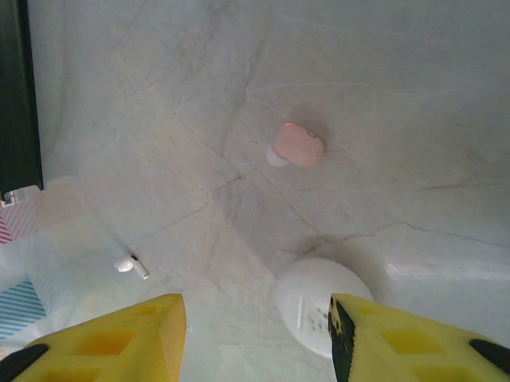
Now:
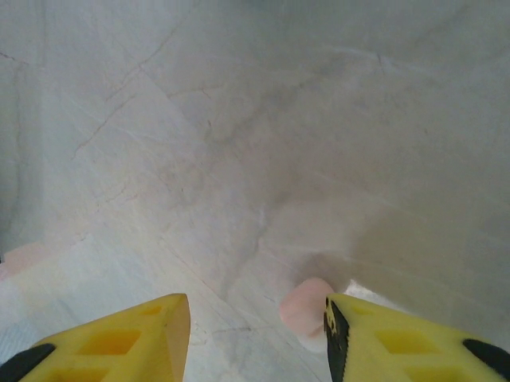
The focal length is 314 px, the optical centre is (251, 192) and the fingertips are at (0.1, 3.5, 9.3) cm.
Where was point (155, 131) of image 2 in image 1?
[171, 15]
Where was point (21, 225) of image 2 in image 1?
[63, 142]
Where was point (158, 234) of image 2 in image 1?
[172, 110]
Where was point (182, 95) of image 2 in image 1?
out of view
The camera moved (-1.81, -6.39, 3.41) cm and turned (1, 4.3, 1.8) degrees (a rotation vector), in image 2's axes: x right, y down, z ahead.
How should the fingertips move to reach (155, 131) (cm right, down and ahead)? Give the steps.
Same point in image 1: (171, 15)
Lens distortion: small
Without the rotation = (171, 15) rotated by (-1, -4.3, -1.8) degrees = (141, 21)
Parallax in y = 21 - 131 = -110 px
Pixels from centre = 21 - 192 = -171 px
Depth = (focal length · move down - pixels from centre · move ahead) / parallax = (314 · (-6.39) - (-171) · 3.41) / (-110) = (-2006.46 - (-583.11)) / (-110) = -1423.35 / (-110) = 12.9 cm
Right of the camera = (x - centre x) · depth / focal length = (155 - 251) · 12.9 / 314 = -3.9 cm
Down from the camera = (y - centre y) · depth / focal length = (131 - 192) · 12.9 / 314 = -2.5 cm
From the fingertips = (right, down, depth) - fingertips = (-3.9, -2.5, 12.9) - (0.1, 3.5, 9.3) = (-4.0, -6.0, 3.6) cm
Would closing now pinch that exact spot? no
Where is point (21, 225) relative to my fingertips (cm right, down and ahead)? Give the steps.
Same point in image 1: (63, 142)
Lens distortion: small
Without the rotation = (63, 142) rotated by (-1, -4.3, -1.8) degrees = (28, 152)
Parallax in y = 152 - 225 = -73 px
Pixels from centre = 152 - 192 = -40 px
Depth = (focal length · move down - pixels from centre · move ahead) / parallax = (314 · (-6.39) - (-40) · 3.41) / (-73) = (-2006.46 - (-136.4)) / (-73) = -1870.06 / (-73) = 25.6 cm
Right of the camera ≈ -18.9 cm
Down from the camera ≈ 2.8 cm
From the fingertips = (right, down, depth) - fingertips = (-18.9, 2.8, 25.6) - (0.1, 3.5, 9.3) = (-19.0, -0.7, 16.3) cm
Would closing now pinch that exact spot? no
